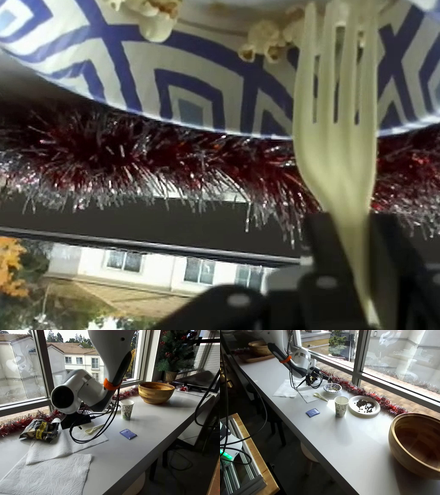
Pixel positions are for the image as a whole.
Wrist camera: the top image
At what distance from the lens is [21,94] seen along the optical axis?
0.37 metres

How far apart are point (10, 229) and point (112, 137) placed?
1.186ft

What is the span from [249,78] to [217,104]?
0.02m

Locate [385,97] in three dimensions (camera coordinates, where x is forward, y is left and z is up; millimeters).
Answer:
(205, -55, 22)

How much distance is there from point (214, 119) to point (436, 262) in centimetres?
28.3

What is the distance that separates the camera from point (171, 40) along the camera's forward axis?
232 millimetres

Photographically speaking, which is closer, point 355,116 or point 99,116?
point 355,116

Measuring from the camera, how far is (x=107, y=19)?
8.47 inches

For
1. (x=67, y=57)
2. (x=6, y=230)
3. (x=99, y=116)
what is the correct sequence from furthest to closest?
(x=6, y=230)
(x=99, y=116)
(x=67, y=57)

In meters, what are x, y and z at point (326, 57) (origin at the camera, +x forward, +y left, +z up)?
(0.179, -0.030, 0.031)

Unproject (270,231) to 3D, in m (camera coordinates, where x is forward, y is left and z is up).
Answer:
(0.522, -0.043, -0.056)

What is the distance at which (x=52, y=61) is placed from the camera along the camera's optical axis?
0.681 feet

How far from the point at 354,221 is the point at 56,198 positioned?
28.3 cm

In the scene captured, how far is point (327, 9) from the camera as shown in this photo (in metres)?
0.19

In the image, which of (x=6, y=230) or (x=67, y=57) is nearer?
(x=67, y=57)

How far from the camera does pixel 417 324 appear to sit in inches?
4.90

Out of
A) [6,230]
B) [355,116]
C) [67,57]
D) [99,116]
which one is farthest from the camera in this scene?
[6,230]

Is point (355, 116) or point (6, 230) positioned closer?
point (355, 116)

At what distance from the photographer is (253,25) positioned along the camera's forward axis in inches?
8.84

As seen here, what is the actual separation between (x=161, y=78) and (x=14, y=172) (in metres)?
0.20

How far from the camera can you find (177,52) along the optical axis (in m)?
0.23

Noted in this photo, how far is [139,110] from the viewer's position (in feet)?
0.78

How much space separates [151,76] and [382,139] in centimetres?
11.3
